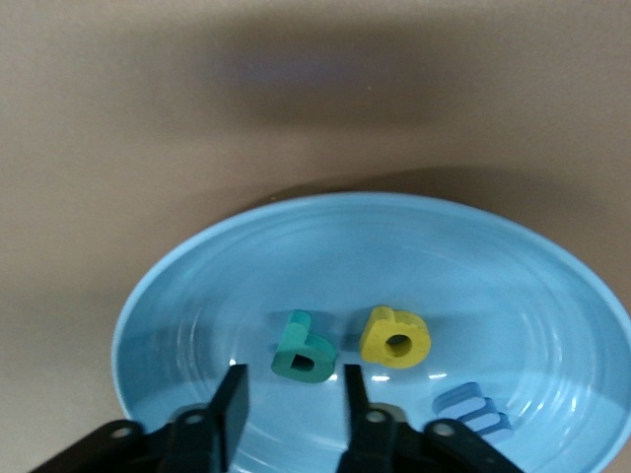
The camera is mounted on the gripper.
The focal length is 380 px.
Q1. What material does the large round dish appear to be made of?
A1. Smooth, glossy plastic

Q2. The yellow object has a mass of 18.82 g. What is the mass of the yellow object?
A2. 18.82 g

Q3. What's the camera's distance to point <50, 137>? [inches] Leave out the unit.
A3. 5.0

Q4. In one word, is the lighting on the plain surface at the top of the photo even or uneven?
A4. Uneven

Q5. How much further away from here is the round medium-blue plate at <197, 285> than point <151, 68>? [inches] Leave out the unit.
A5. 1.1

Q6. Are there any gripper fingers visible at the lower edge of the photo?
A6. Yes, two gripper fingers are visible there.

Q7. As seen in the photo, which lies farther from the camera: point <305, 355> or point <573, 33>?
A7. point <305, 355>

